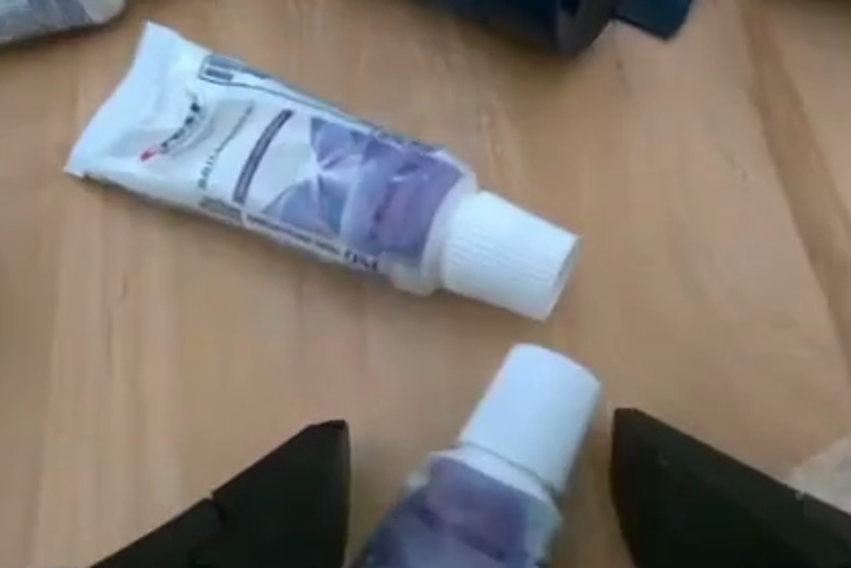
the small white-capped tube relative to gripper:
left by 0.2 in / down by 0.1 in / back by 0.9 in
